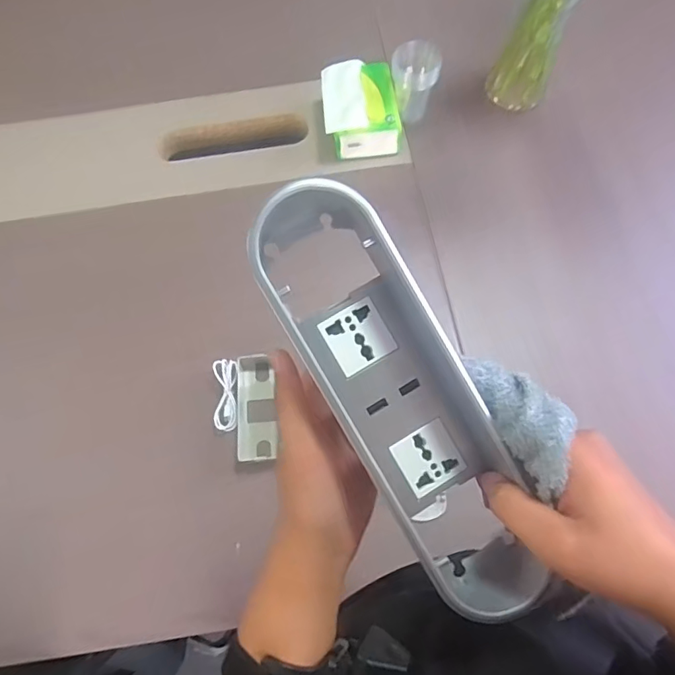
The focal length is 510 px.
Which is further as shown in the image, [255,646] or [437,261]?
[437,261]

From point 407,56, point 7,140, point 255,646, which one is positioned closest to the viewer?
point 255,646

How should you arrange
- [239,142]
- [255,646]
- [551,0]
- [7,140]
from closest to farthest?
[255,646] → [551,0] → [239,142] → [7,140]

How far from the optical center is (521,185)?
813mm

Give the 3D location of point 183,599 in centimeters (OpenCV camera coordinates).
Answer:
(-19.1, 32.4, 63.7)

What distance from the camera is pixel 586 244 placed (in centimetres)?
77.5

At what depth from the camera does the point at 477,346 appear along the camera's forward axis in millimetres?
703

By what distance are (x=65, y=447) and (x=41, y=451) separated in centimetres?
2.7

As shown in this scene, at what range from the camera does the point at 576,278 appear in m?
0.748

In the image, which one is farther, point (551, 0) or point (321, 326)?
point (551, 0)

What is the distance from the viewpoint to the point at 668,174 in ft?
2.719

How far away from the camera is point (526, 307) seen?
0.721 metres

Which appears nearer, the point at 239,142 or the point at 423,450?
the point at 423,450

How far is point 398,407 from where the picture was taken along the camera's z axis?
0.304 meters

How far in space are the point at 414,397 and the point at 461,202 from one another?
0.578m

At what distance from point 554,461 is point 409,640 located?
0.592ft

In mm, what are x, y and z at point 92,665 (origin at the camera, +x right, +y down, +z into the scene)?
(-290, 388, 610)

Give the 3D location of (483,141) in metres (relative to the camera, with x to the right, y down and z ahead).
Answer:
(0.243, -0.327, 0.856)

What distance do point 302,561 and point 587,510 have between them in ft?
0.495

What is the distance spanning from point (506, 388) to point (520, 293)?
49.1cm

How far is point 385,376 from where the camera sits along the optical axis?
30.4 cm

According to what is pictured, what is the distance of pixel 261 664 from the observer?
0.915 feet

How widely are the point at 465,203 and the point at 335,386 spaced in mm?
596
